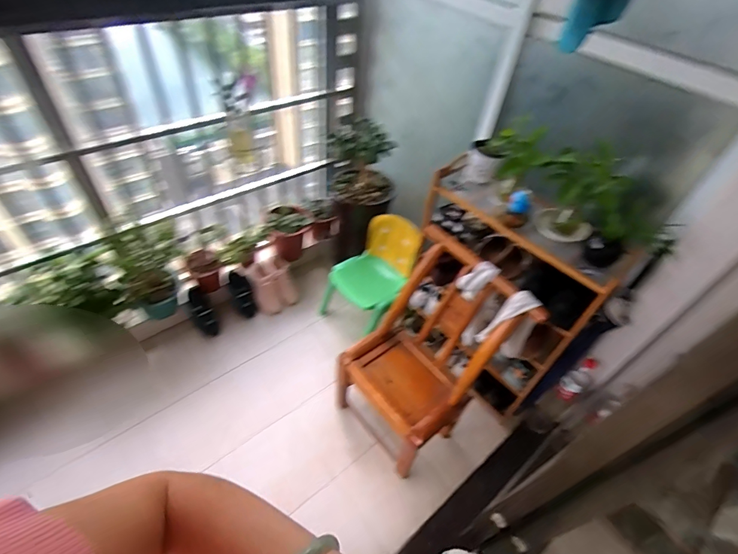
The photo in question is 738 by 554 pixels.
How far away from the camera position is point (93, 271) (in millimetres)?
1342

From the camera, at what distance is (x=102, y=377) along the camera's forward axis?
1492 mm

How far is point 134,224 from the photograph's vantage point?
1461 mm

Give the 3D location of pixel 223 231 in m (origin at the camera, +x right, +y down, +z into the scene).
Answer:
(-0.623, -0.194, 1.675)

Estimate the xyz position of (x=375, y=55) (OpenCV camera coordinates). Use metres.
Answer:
(0.029, -0.935, 1.648)

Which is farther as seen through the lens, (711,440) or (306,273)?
(306,273)

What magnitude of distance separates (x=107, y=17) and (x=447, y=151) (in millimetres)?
1236

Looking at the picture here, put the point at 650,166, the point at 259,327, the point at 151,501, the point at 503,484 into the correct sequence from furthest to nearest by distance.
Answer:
the point at 259,327 → the point at 503,484 → the point at 650,166 → the point at 151,501

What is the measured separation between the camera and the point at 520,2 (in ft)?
3.510

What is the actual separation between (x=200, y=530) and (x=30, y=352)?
151.1 centimetres

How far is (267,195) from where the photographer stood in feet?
5.809

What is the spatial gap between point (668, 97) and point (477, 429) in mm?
1204

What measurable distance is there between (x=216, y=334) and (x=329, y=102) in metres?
1.106

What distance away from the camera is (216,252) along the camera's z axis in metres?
1.696

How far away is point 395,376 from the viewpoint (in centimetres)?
127.7

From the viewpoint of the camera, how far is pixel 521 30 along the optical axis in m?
1.129

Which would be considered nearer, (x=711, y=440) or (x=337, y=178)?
(x=711, y=440)

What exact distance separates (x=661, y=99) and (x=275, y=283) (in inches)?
57.77

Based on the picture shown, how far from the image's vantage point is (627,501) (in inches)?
37.31

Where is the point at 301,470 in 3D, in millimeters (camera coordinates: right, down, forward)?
(-239, 683, 1374)

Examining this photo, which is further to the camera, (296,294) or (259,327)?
(296,294)

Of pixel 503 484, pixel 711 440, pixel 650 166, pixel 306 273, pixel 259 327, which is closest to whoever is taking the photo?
pixel 711 440

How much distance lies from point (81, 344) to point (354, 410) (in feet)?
3.457
